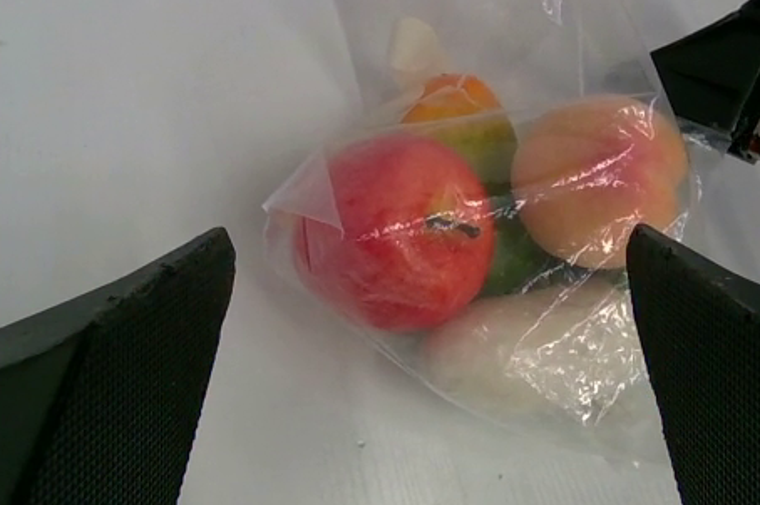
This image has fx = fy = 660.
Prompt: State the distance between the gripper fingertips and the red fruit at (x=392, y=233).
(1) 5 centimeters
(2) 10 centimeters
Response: (2) 10 centimeters

